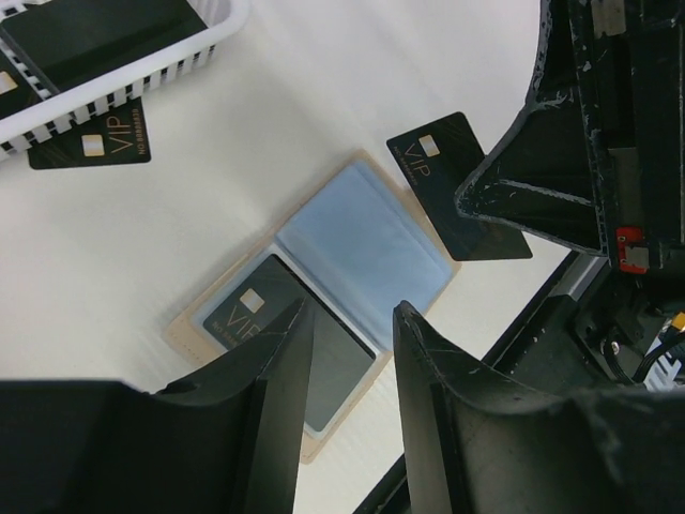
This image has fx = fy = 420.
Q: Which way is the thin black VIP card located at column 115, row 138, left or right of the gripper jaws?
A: left
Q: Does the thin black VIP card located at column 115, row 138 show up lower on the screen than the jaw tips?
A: no
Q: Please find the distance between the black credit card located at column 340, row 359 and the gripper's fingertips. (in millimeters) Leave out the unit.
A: 93
